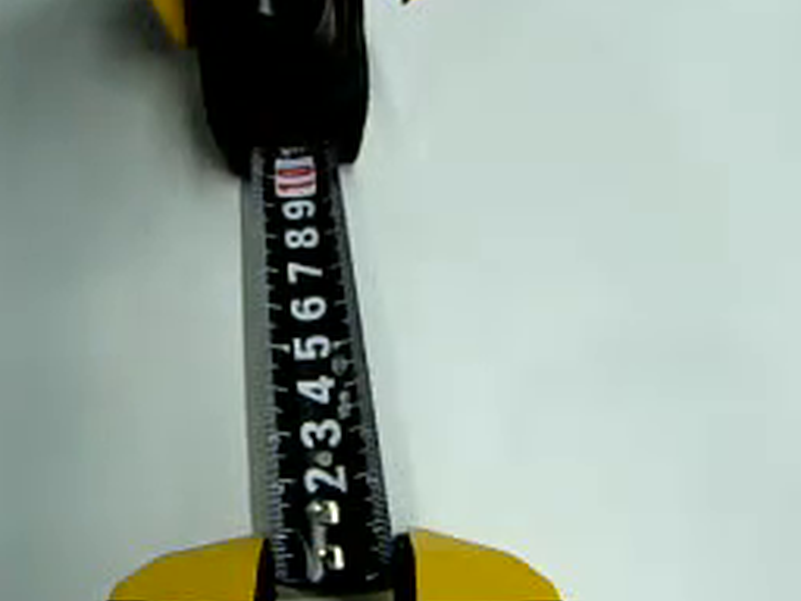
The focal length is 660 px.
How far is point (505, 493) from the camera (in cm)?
12.5
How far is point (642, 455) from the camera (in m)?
0.13
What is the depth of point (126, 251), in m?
0.17
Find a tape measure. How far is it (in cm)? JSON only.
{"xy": [323, 514], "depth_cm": 11.7}
